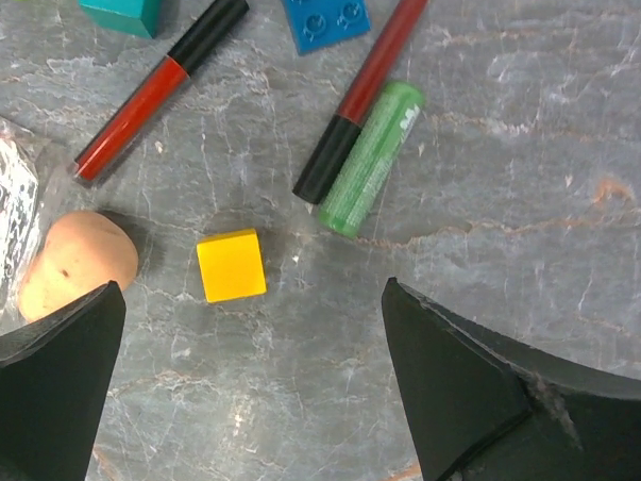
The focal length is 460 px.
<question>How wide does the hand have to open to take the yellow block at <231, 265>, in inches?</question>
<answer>1.0</answer>
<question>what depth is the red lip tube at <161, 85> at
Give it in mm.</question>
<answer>191</answer>
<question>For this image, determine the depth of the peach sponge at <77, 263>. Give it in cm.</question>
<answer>17.4</answer>
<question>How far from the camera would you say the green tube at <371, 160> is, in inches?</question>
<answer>7.5</answer>
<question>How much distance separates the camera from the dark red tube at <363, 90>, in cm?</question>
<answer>19.5</answer>
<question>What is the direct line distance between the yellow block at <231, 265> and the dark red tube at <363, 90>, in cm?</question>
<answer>9.2</answer>
